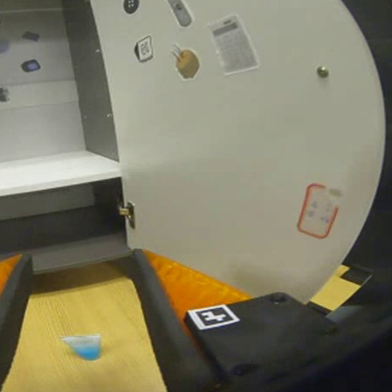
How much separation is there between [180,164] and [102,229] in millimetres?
393

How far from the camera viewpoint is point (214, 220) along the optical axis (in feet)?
1.052

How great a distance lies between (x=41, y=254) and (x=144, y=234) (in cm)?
24.2

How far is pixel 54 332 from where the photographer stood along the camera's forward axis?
0.404 m

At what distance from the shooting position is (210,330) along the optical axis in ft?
0.268

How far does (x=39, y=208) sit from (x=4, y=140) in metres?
0.240

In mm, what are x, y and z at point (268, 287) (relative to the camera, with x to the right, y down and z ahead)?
(84, 107, 274)

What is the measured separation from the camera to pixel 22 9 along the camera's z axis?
0.471 metres

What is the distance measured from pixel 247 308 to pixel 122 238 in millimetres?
561

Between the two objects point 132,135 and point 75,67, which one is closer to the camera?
point 132,135

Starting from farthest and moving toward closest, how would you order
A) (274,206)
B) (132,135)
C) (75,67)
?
1. (75,67)
2. (132,135)
3. (274,206)

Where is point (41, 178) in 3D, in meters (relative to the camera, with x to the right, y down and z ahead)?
(-0.274, -0.033, 0.446)

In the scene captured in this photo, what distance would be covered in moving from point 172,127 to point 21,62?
51.7 centimetres

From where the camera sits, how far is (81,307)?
0.486 metres

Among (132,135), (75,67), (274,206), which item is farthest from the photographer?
(75,67)

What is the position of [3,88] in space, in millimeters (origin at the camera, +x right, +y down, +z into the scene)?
(-449, -304, 514)

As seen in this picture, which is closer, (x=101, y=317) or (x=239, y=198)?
(x=239, y=198)

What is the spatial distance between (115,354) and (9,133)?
619 mm

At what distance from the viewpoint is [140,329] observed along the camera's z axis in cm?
45.7

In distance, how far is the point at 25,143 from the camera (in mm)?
590

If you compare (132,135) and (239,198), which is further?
(132,135)

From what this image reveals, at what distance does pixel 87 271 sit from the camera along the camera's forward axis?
1.969 ft

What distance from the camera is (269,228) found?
0.261m
